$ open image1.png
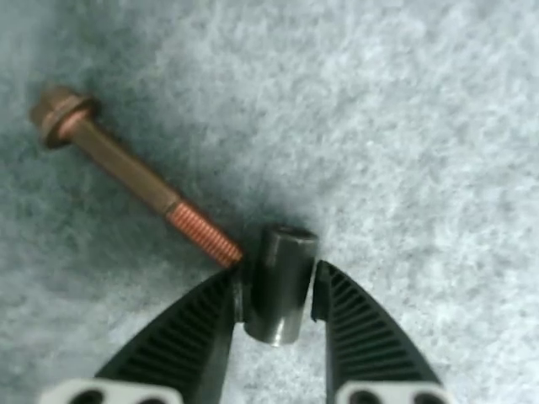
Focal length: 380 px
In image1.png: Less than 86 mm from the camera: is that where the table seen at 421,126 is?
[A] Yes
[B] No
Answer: [B] No
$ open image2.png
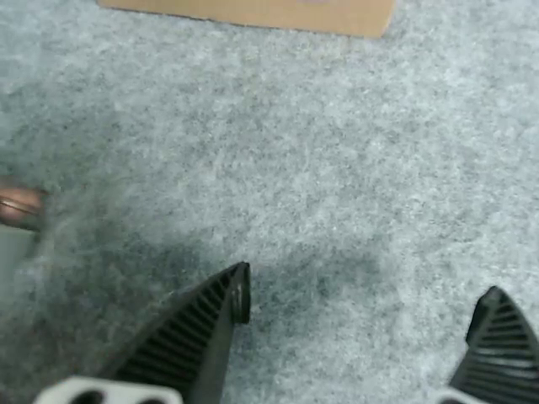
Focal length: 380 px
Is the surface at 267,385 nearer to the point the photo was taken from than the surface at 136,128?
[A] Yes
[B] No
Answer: [A] Yes
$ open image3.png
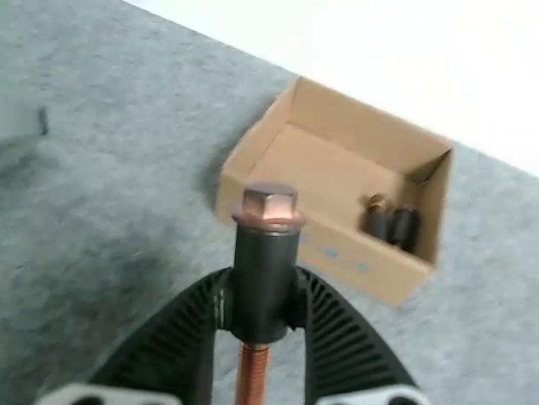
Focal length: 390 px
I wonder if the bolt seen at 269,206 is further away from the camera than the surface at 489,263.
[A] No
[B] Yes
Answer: [A] No
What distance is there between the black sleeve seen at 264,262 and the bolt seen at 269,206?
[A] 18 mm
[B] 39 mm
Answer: [A] 18 mm
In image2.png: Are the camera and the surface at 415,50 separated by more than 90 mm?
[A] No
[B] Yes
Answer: [B] Yes
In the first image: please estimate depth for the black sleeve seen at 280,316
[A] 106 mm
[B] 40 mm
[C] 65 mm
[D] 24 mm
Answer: [A] 106 mm
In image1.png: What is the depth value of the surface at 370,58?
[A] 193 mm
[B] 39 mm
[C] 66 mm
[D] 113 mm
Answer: [D] 113 mm
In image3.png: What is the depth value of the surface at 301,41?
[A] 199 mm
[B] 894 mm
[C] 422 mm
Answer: [C] 422 mm
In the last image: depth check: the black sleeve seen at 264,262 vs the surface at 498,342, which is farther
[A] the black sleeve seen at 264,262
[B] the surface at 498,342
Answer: [B] the surface at 498,342
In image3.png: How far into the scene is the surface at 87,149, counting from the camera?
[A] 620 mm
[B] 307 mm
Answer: [B] 307 mm
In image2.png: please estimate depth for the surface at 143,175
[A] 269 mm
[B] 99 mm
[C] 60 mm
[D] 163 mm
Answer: [D] 163 mm
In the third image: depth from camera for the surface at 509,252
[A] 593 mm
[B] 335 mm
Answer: [B] 335 mm
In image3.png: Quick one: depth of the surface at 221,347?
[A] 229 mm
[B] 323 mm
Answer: [A] 229 mm
